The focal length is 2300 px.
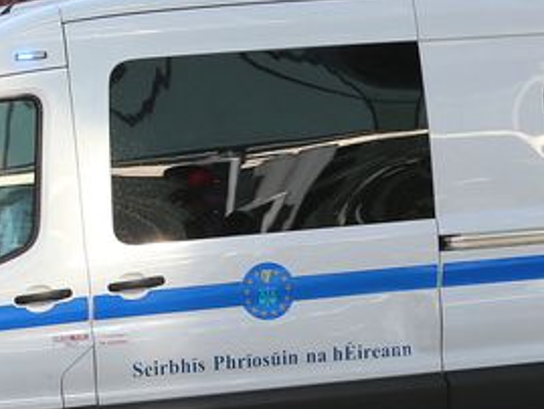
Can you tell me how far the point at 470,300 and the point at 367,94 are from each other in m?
0.93

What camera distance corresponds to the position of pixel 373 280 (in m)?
9.15

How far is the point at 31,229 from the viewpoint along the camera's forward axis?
29.0 feet

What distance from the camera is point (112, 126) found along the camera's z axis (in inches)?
354

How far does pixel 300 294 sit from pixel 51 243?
3.30ft

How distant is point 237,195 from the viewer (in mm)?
9072

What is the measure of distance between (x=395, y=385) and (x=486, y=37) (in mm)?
1482

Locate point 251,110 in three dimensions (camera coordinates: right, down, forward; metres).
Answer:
(-0.08, -0.38, 9.17)

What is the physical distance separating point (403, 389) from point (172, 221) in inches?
45.1

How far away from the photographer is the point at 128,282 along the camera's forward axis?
29.1 ft

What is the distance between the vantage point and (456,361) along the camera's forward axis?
9.24 metres

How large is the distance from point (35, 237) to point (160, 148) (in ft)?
2.05

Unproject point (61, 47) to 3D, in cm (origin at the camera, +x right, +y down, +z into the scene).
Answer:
(-83, -62, 900)

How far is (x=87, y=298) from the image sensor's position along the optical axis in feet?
29.0

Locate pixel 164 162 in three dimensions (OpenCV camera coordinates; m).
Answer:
(-0.42, -0.16, 9.01)

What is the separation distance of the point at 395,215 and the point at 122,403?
1346 millimetres

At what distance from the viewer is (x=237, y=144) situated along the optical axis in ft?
29.9

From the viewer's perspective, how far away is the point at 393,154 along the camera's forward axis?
30.4 ft
